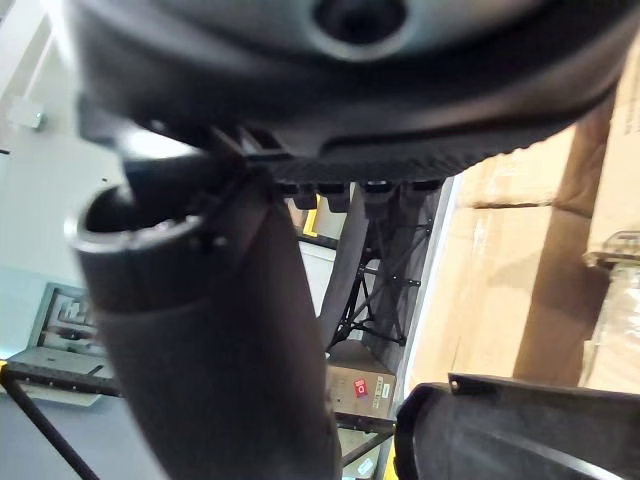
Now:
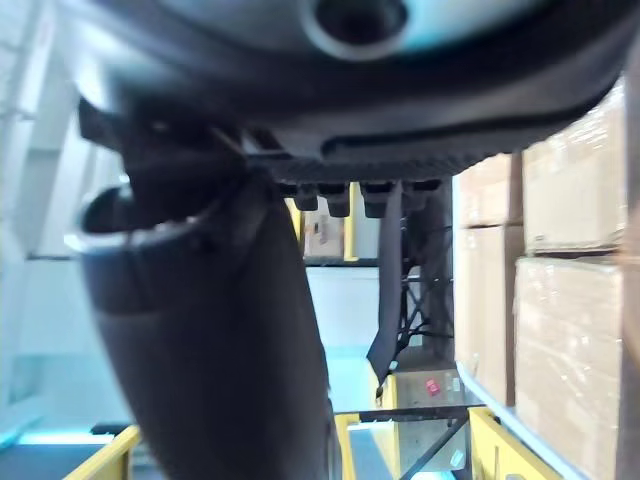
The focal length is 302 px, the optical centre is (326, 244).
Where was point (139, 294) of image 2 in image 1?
on the gripper
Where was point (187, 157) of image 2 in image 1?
moved
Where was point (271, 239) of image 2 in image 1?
on the gripper
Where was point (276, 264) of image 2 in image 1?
on the gripper
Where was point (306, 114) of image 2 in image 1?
on the gripper
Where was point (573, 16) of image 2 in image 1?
on the gripper
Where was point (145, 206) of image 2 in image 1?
on the gripper
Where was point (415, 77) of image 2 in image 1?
on the gripper
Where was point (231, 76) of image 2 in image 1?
on the gripper
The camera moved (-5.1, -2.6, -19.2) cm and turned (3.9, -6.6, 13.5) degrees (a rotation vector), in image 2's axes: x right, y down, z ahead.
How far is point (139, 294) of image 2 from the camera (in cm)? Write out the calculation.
Same point in image 1: it moves with the camera, so can't triangulate
Depth by eye: about 5.1 cm
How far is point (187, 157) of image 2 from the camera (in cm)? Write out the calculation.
Same point in image 1: it moved, so can't triangulate
Depth by eye: about 5.5 cm
